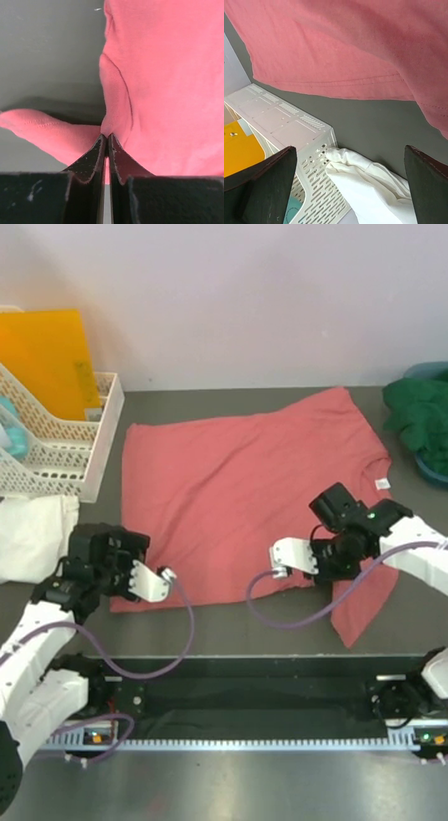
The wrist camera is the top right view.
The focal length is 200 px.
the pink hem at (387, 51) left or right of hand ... right
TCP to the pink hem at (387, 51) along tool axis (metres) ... 0.05
